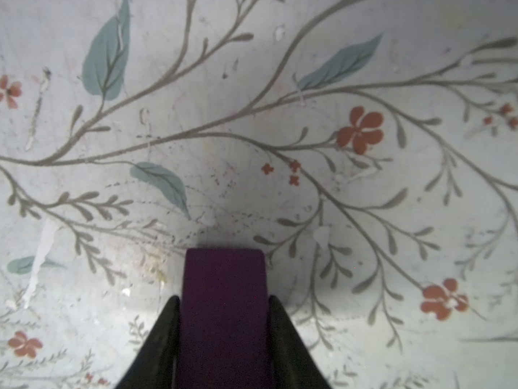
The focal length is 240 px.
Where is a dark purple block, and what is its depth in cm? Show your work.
Location: (223, 362)
Endpoints: (179, 320), (267, 320)
Size in the image = 267 − 179 = 88 px
Actual size ≈ 2.9 cm
Distance = focal length × actual size ÷ size in the image = 240 × 2.9 ÷ 88 = 7.9 cm
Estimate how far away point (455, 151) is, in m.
0.087
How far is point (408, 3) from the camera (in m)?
0.078
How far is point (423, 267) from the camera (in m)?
0.097
